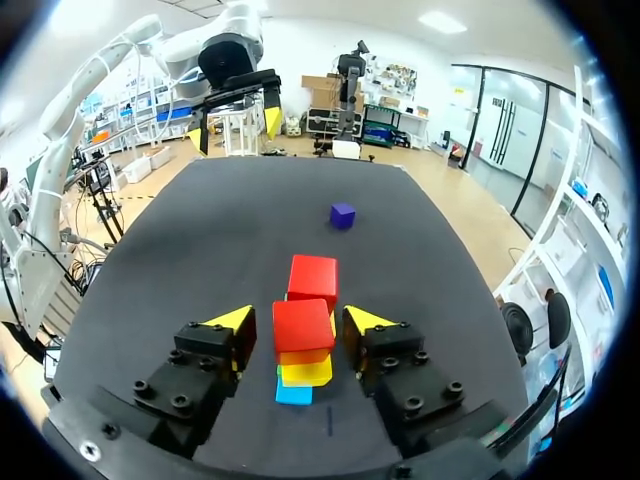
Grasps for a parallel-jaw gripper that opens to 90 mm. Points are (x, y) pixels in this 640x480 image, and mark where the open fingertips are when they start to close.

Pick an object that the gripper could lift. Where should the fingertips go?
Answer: [[321, 217], [361, 220]]

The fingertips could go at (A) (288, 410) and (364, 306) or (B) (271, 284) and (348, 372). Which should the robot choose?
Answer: B

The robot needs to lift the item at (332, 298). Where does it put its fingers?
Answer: [[261, 323], [346, 329]]

